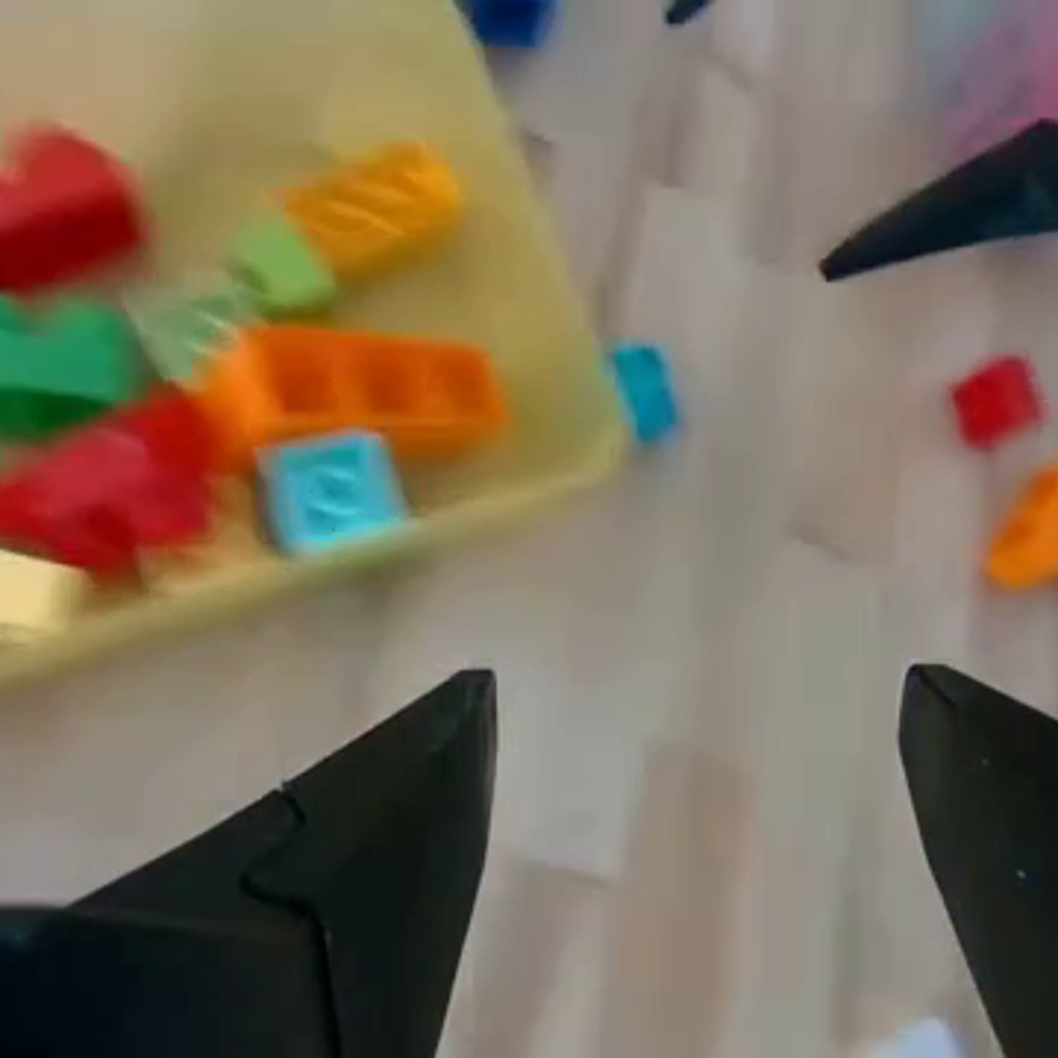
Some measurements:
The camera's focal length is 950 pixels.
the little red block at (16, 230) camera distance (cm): 29
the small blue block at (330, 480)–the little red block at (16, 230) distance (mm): 125
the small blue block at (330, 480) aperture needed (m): 0.04
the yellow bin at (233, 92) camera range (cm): 36
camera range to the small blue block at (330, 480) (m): 0.29
